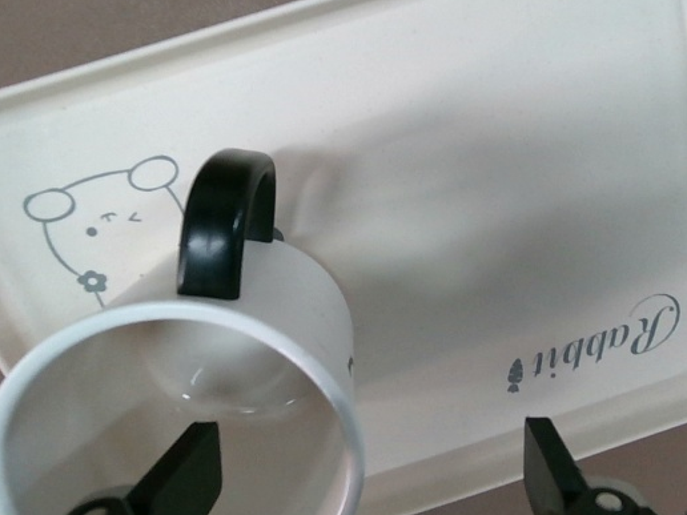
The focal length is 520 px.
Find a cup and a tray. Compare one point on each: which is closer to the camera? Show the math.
Cup: pixel (93, 403), depth ~ 16.1 cm
Tray: pixel (497, 124), depth ~ 20.4 cm
Depths: 16.1 < 20.4
Closer to the camera: cup
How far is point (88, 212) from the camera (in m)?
0.196
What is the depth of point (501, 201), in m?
0.213
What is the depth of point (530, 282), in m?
0.224
